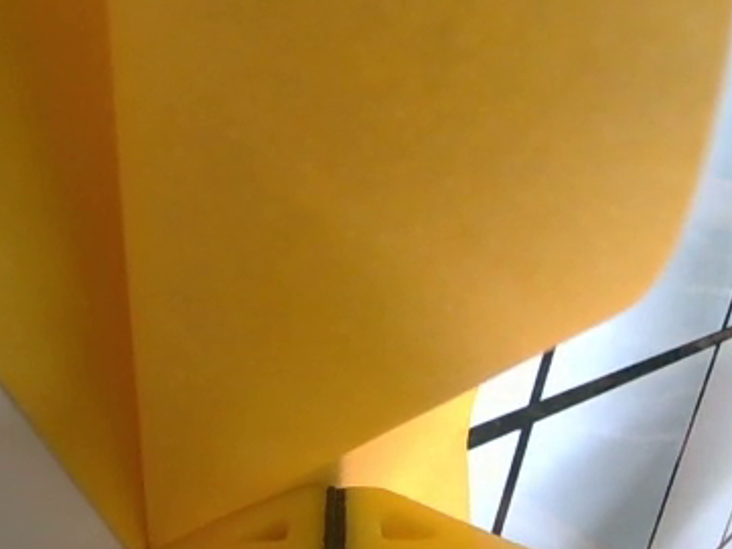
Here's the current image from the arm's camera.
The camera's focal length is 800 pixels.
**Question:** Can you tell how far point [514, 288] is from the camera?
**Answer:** 104 millimetres

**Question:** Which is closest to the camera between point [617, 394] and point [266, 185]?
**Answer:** point [266, 185]

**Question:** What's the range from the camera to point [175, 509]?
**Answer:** 76 millimetres

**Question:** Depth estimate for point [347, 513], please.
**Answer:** 83 millimetres

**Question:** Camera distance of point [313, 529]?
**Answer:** 79 millimetres

